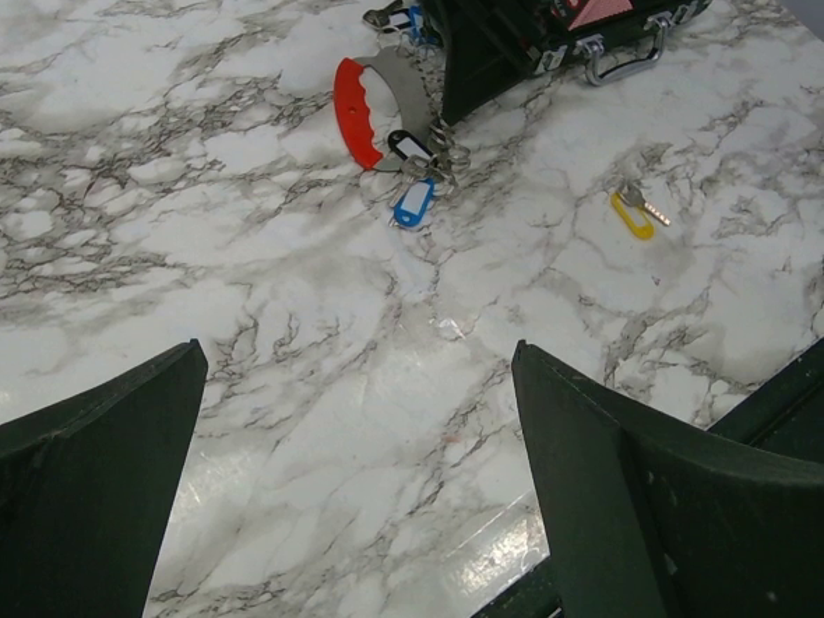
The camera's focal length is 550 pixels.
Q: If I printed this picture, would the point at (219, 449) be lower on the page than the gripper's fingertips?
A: yes
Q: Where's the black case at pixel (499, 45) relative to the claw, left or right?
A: right
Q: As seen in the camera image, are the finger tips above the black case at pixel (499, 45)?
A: no
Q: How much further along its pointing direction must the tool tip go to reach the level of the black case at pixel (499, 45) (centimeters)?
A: 29.2 centimeters
